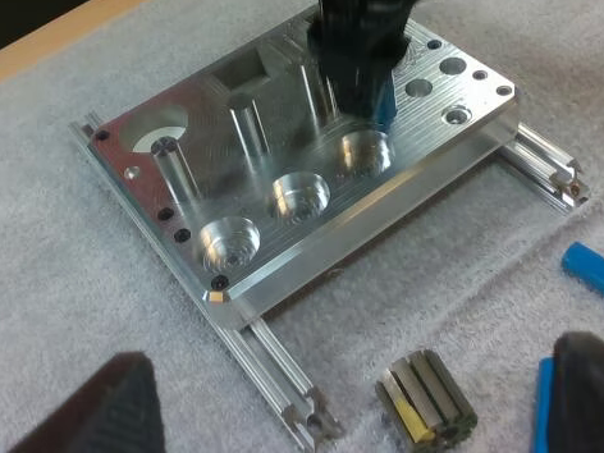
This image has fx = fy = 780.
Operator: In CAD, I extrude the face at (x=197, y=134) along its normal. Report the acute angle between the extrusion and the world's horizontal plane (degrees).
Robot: 89°
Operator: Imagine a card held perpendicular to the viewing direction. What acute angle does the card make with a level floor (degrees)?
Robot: 38°
